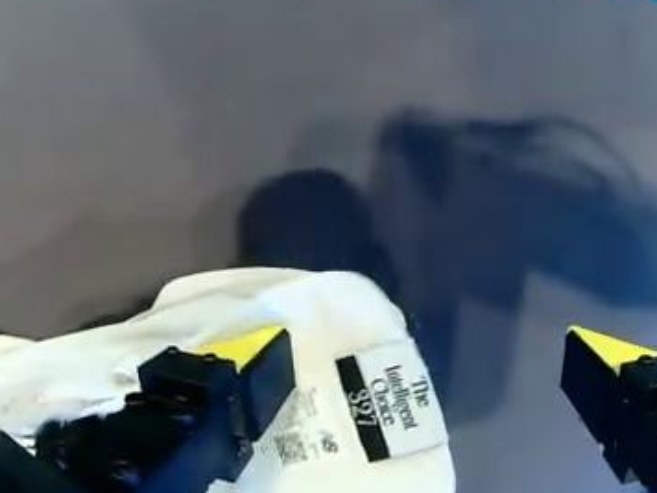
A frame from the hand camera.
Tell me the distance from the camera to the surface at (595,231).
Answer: 22.3 cm.
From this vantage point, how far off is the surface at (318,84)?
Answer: 19.7 cm.
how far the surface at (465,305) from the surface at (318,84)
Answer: 14.8 cm.
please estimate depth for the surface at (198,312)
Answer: 14.3 cm.
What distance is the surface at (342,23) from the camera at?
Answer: 19.7 cm.
